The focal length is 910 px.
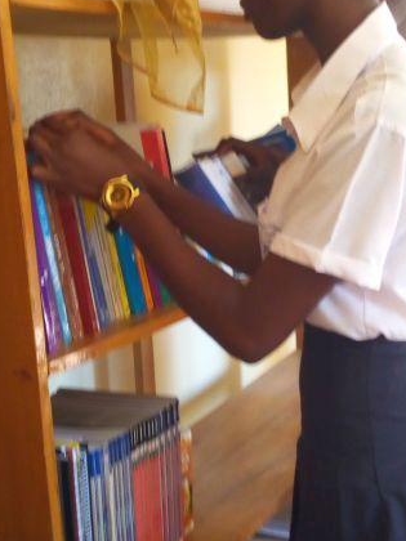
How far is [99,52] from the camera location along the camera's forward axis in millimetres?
1569

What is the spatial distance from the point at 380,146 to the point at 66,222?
40 centimetres

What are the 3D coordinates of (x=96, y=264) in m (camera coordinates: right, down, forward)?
(-0.13, -0.01, 1.14)

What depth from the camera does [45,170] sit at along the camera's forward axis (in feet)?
3.33

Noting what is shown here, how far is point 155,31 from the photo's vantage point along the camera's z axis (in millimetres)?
1084

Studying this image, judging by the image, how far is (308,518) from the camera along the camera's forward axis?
3.66 feet

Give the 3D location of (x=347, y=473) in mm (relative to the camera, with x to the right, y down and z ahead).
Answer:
(170, 239, 1062)

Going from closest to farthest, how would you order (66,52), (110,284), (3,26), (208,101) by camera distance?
(3,26)
(110,284)
(66,52)
(208,101)

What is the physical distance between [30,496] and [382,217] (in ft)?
1.63

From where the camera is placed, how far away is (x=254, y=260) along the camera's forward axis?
118 cm

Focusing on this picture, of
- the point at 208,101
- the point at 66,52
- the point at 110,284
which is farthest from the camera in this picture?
the point at 208,101

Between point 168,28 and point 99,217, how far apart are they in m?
0.24

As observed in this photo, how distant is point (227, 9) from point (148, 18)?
334mm

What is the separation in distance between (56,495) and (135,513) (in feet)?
0.71

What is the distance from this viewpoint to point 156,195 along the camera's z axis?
111cm

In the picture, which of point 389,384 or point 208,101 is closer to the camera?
point 389,384

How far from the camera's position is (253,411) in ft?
6.23

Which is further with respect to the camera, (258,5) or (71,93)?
(71,93)

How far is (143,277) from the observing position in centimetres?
122

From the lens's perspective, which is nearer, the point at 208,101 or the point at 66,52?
the point at 66,52

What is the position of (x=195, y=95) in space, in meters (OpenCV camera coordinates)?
(-0.01, -0.22, 1.12)

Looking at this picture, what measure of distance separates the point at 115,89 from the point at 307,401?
73cm

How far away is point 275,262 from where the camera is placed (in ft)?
3.17
